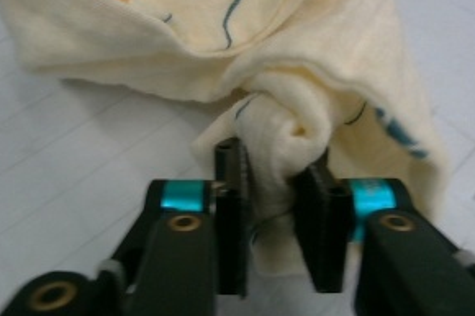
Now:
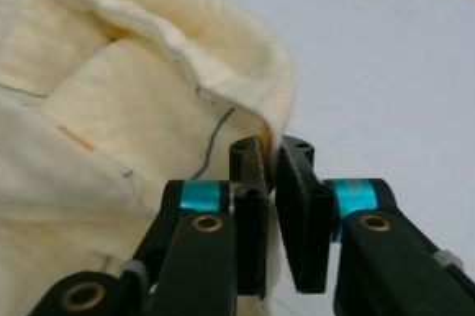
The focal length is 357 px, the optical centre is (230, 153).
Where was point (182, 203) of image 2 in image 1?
on the gripper
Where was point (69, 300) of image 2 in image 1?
on the gripper
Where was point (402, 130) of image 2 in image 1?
out of view
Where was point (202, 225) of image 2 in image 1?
on the gripper
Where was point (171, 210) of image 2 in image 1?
on the gripper
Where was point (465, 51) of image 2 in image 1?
out of view
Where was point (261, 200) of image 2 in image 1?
on the gripper
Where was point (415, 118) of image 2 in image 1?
out of view
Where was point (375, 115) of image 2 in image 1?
out of view
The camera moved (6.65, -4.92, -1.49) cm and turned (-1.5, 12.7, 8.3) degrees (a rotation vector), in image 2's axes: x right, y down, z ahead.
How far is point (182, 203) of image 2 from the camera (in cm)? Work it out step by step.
In image 1: it moves with the camera, so can't triangulate
Depth by eye ≈ 8.1 cm
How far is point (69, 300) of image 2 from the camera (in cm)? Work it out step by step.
In image 1: it moves with the camera, so can't triangulate
Depth by eye ≈ 5.4 cm
